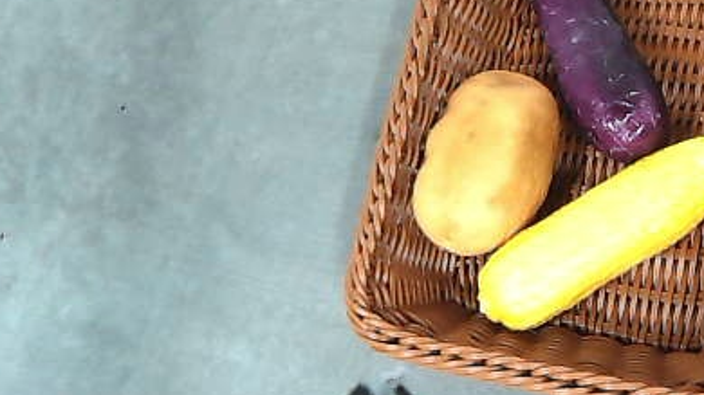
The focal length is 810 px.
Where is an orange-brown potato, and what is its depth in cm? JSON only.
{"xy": [488, 159], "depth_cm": 36.3}
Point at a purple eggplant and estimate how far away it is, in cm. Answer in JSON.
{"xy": [587, 42], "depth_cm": 38.1}
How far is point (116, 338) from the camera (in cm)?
49.7
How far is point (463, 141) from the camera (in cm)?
37.0
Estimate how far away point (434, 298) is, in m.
0.409
